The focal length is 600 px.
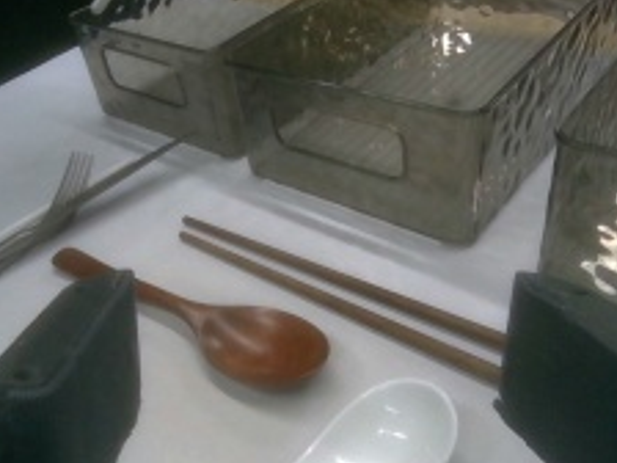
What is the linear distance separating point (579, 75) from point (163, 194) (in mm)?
255

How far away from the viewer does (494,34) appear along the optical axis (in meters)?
0.492

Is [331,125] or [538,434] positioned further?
[331,125]

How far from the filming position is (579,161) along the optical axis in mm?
236

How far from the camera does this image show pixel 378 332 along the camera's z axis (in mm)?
272

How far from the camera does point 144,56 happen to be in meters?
0.389

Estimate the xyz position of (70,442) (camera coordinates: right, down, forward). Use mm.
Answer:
(-27, 24, 66)

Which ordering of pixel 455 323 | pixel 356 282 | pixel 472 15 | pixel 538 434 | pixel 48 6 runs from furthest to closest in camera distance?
1. pixel 48 6
2. pixel 472 15
3. pixel 356 282
4. pixel 455 323
5. pixel 538 434

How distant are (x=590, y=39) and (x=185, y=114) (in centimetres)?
24.4

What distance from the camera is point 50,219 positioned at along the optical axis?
1.162 feet

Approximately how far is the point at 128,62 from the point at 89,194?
0.103 meters

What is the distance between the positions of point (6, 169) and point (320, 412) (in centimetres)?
32.0

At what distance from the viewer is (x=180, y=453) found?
234 mm

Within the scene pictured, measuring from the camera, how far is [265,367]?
0.242 metres

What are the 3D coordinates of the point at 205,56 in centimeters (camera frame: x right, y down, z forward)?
(-6.1, -10.2, 35.2)

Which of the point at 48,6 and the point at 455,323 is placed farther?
the point at 48,6

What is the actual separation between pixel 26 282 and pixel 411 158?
0.222 m

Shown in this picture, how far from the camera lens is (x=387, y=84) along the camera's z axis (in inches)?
17.65

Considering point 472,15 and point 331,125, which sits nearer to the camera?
point 331,125

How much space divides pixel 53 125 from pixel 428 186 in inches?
12.84

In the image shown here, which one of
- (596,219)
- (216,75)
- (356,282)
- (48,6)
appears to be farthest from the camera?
(48,6)

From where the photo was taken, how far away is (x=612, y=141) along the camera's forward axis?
12.56 inches

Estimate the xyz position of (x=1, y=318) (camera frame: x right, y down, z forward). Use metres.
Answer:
(-0.165, 0.047, 0.309)
